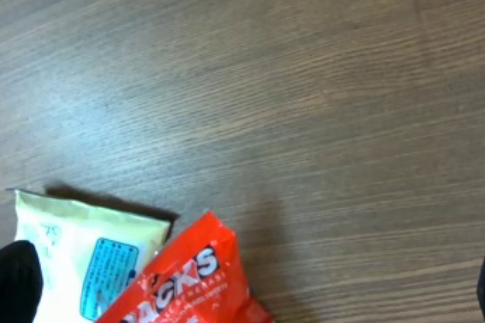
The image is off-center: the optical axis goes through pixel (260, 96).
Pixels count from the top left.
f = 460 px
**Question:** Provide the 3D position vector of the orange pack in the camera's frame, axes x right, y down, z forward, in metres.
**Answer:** (-0.045, 0.131, 0.282)

